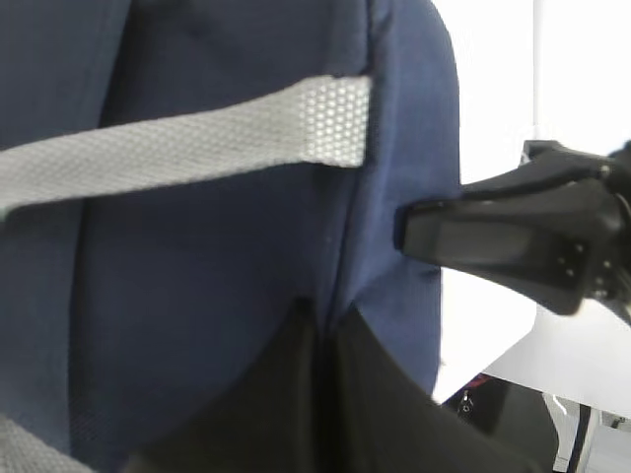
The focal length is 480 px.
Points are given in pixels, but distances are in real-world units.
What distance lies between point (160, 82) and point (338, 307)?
77mm

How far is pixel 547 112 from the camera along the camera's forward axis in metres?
0.71

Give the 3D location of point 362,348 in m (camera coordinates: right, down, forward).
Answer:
(0.009, 0.024, 0.092)

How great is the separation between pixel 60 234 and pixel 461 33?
54.3 centimetres

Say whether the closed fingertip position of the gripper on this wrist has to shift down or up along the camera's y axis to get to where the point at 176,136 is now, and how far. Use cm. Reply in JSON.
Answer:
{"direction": "up", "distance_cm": 5.1}

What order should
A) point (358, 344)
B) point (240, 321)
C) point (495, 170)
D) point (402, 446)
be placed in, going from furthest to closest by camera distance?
1. point (495, 170)
2. point (240, 321)
3. point (358, 344)
4. point (402, 446)

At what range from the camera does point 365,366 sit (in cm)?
8.5

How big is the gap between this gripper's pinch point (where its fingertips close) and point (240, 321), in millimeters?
24

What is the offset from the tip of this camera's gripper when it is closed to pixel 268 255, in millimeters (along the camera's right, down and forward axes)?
(-14, -23, 4)

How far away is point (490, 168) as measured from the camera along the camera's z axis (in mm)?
631

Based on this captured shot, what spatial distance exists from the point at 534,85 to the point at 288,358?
28.98 inches

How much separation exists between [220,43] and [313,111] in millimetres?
38

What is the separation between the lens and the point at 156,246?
0.421 ft

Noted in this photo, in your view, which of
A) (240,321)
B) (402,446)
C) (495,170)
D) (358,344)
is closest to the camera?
(402,446)

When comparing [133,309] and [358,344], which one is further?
[133,309]

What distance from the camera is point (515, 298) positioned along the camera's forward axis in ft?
2.27

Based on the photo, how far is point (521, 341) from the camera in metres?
0.79

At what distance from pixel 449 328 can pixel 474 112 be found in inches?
10.34

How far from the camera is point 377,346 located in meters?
0.09

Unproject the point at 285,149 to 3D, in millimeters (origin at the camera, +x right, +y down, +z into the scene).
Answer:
(-7, -16, 109)

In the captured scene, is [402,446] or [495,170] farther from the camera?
[495,170]

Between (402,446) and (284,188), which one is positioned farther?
(284,188)

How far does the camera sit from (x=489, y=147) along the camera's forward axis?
2.055ft

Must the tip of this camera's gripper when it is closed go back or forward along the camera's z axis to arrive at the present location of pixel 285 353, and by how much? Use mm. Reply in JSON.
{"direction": "back", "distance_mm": 32}

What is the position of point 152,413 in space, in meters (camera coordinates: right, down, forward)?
(-0.044, 0.052, 0.133)

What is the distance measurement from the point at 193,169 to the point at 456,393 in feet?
4.26

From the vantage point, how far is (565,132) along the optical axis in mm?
699
